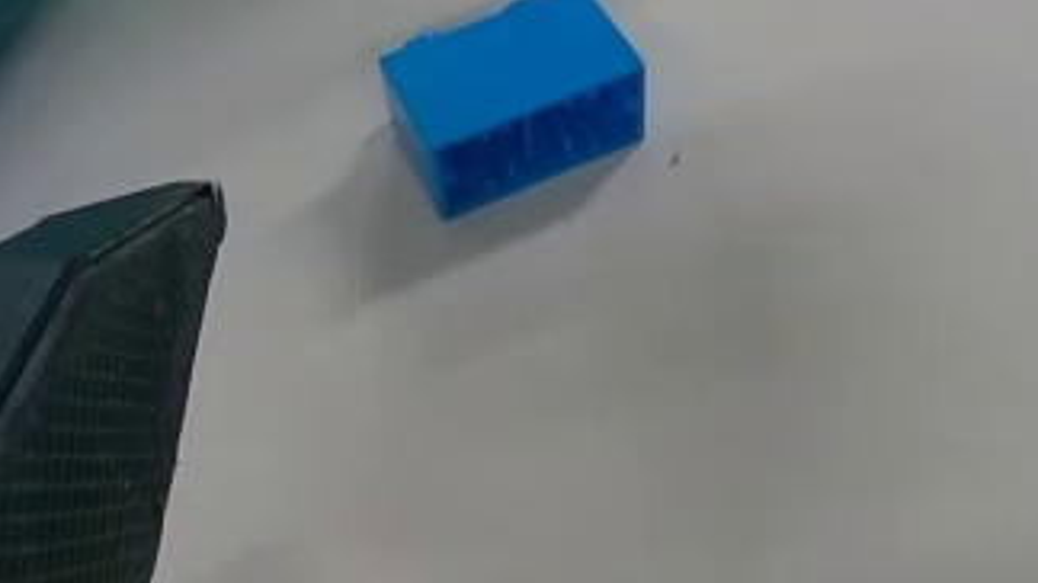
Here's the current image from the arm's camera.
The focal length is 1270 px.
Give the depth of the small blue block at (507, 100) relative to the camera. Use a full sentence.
The camera sees the small blue block at (507, 100) at a depth of 17.1 cm.

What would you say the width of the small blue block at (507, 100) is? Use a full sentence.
The real width of the small blue block at (507, 100) is roughly 2.4 cm.

